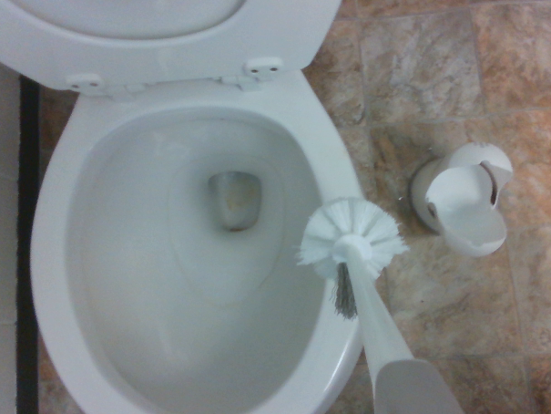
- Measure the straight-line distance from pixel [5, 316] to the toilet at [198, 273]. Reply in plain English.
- The real-world distance between pixel [5, 316] and the toilet at [198, 273] is approximately 15 in.
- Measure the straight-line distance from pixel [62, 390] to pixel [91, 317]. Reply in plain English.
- The real-world distance between pixel [62, 390] and pixel [91, 317] is approximately 15 in.
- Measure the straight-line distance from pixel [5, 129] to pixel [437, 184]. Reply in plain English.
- The real-world distance between pixel [5, 129] and pixel [437, 184] is approximately 28 in.
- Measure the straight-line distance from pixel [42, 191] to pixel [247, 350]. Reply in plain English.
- The real-world distance between pixel [42, 191] and pixel [247, 350] is approximately 12 in.
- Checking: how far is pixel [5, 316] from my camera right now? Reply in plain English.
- Seen from the camera, pixel [5, 316] lies at a depth of 37 in.
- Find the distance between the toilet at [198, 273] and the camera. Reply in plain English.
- The camera is separated from the toilet at [198, 273] by 30 in.
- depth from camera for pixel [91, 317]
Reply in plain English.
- Relative to the camera, pixel [91, 317] sits at a depth of 25 in.
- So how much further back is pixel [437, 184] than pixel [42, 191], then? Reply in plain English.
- The difference in camera distance, pixel [437, 184] minus pixel [42, 191], is 9 in.
